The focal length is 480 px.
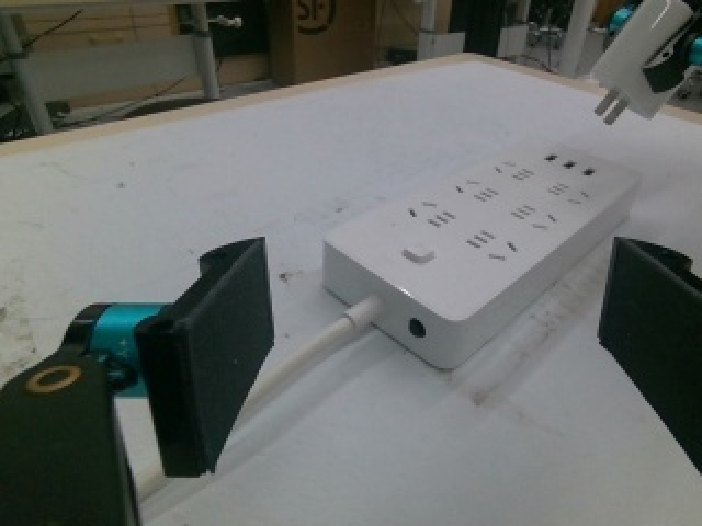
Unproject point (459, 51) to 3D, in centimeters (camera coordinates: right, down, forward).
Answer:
(52.6, -102.2, 225.4)

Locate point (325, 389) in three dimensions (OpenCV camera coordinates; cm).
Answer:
(-1.0, 5.2, 19.8)

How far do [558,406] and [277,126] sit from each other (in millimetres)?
339

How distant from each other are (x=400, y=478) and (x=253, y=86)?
2769 millimetres

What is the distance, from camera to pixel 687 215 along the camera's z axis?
0.319 metres

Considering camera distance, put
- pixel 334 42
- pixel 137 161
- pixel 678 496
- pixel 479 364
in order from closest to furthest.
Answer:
pixel 678 496 → pixel 479 364 → pixel 137 161 → pixel 334 42

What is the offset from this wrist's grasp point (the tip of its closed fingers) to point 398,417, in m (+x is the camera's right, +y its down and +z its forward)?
(-0.001, 0.053, 0.074)

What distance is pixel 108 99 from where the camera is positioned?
2.273 meters

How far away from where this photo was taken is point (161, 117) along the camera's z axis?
44.2cm

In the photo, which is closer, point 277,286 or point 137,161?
point 277,286

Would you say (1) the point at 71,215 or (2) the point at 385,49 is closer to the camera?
(1) the point at 71,215

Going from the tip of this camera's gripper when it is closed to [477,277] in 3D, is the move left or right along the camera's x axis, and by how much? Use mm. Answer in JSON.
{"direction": "right", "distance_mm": 37}

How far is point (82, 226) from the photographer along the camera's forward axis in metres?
0.294

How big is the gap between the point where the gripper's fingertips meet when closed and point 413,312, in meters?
0.091

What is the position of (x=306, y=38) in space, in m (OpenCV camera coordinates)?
(-0.227, -1.162, 2.485)

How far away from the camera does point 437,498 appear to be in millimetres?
160

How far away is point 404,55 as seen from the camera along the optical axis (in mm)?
2987

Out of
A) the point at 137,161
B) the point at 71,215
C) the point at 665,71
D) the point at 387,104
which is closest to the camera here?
the point at 665,71

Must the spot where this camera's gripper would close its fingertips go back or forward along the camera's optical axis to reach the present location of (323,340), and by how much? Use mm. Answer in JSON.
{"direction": "forward", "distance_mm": 87}

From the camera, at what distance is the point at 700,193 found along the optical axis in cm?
34.7

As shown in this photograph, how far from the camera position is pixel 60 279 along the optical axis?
0.255 meters

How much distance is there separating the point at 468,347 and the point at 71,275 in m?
0.203

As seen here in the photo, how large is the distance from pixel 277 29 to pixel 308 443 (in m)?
2.700

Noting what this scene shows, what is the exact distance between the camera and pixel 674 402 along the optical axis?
78 mm

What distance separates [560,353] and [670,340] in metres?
0.143

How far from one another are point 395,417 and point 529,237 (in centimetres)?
11.7

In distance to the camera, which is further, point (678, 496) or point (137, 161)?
point (137, 161)
